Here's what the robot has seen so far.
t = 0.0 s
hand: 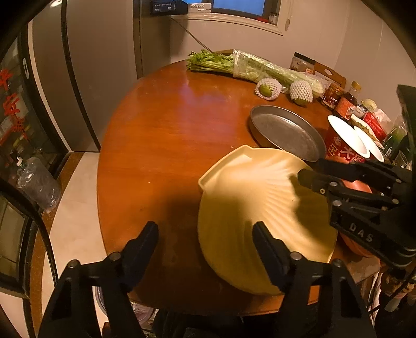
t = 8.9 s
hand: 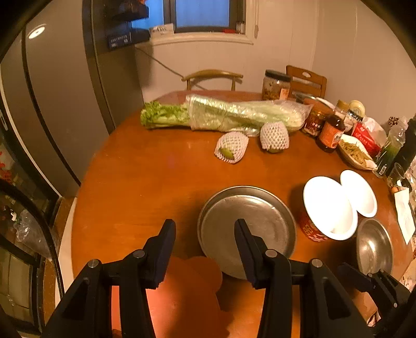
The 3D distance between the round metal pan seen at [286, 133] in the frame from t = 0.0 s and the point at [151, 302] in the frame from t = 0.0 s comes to 288 mm.
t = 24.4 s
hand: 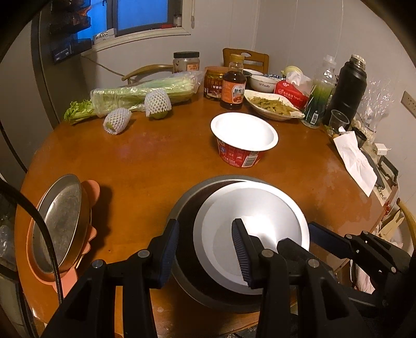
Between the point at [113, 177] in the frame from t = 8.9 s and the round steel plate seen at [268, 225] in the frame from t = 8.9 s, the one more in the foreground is the round steel plate seen at [268, 225] in the frame from t = 8.9 s.
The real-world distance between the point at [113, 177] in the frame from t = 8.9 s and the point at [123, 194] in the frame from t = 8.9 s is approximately 53 mm.
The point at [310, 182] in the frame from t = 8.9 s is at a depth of 201 mm.
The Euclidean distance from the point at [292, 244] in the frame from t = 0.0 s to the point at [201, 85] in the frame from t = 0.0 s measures 352 mm.
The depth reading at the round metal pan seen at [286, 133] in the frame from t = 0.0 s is 235 mm.
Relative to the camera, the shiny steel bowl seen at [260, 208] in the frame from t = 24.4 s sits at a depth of 162 mm.
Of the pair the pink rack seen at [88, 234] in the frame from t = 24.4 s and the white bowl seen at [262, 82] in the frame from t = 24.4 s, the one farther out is the white bowl.
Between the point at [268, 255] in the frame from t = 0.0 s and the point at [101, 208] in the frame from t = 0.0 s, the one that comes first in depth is the point at [268, 255] in the frame from t = 0.0 s.
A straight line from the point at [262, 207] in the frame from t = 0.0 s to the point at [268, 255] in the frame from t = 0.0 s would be 72 mm long.
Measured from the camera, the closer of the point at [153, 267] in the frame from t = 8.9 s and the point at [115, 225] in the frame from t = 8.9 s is the point at [153, 267] in the frame from t = 8.9 s.
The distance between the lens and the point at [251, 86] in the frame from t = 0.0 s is 348 mm.
